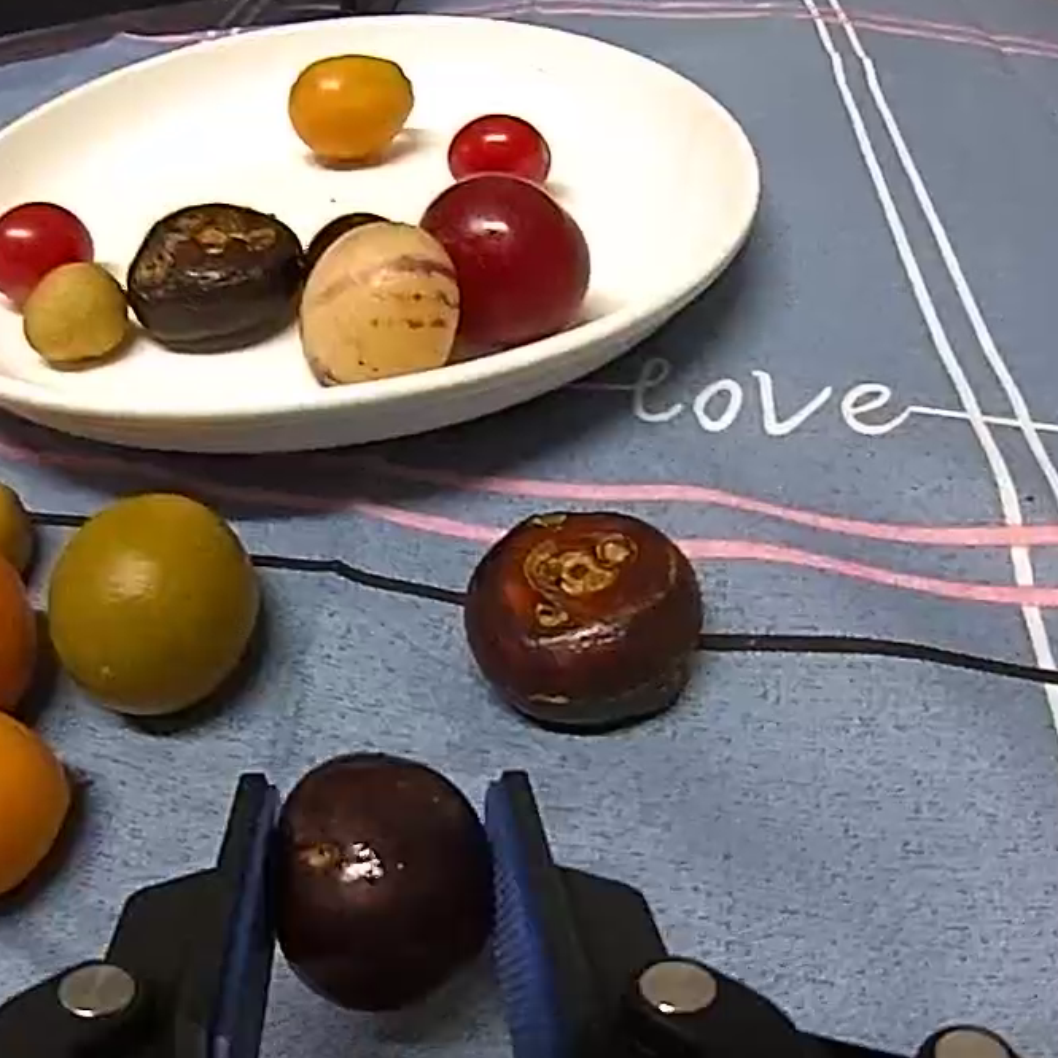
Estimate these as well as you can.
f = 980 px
If the pale striped fruit near column 379, row 303 and the brown fruit near column 581, row 618 exchange spots in this image, where does the brown fruit near column 581, row 618 sit relative to the pale striped fruit near column 379, row 303, right or left?
=> Left.
If I drag the brown fruit near column 581, row 618 straight toward the dark plum, which way does it move in the image, right or left?
=> Left.
Suppose the photo is turned upside down. Does the dark plum end up nearer the bottom than the pale striped fruit near column 379, row 303?
=> No.
